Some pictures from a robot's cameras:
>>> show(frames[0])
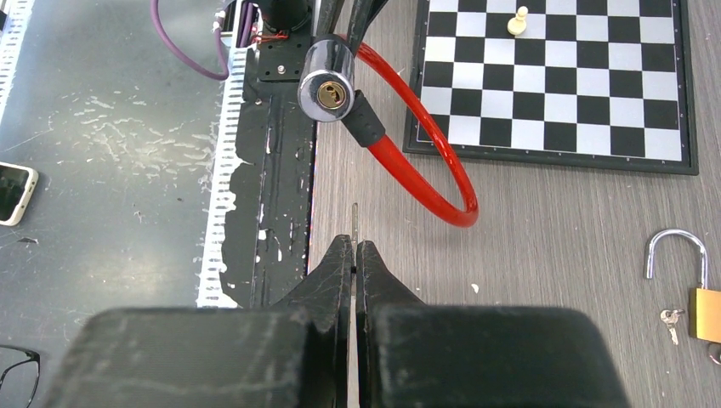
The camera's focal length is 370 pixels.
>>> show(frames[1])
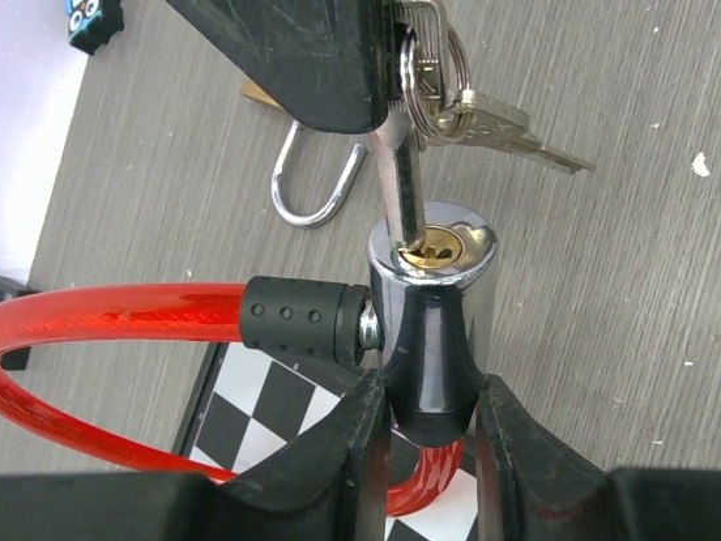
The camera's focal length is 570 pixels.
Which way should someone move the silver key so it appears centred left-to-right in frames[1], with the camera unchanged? left
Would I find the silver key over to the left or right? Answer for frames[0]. right
